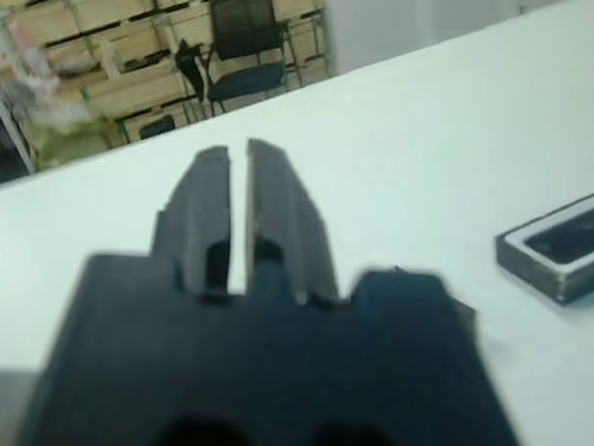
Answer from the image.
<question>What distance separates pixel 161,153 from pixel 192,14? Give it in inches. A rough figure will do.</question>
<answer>58 in</answer>
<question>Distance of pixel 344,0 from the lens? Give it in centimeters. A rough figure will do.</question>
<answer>194 cm</answer>
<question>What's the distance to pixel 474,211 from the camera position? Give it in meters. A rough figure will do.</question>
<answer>0.34 m</answer>
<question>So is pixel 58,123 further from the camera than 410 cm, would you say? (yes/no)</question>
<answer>no</answer>
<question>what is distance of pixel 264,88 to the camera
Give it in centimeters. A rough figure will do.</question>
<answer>184 cm</answer>
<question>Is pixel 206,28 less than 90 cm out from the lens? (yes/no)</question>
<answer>no</answer>
